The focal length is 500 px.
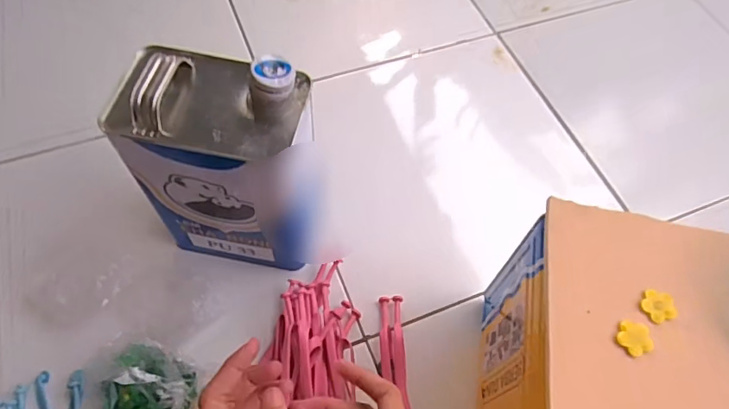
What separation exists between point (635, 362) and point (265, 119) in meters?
0.34

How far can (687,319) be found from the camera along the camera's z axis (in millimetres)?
349

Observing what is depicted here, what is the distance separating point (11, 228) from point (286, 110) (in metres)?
0.40

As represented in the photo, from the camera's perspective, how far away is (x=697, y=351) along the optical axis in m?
0.34

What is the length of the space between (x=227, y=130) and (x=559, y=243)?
285 mm

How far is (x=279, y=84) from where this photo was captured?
16.50 inches

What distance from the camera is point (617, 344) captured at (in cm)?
34.1

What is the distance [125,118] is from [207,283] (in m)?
0.22

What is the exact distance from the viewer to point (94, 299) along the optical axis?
54.6cm

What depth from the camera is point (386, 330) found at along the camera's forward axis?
0.57 m

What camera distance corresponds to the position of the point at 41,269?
22.17 inches

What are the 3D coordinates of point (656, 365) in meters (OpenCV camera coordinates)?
(0.195, 0.108, 0.333)

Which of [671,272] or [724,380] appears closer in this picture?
[724,380]

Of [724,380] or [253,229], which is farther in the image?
[253,229]

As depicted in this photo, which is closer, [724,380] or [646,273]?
[724,380]

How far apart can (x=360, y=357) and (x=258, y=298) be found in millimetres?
139

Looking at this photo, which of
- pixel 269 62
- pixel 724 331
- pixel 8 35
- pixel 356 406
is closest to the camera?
pixel 356 406

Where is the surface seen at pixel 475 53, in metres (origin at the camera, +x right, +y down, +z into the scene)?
(0.176, -0.240, 0.789)

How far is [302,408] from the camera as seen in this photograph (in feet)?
1.04

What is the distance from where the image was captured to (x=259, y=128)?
1.424ft

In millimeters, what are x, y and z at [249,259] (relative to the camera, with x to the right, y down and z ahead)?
(-137, 65, 590)

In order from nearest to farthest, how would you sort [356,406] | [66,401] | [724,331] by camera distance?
[356,406], [724,331], [66,401]

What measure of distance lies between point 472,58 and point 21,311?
2.284 feet
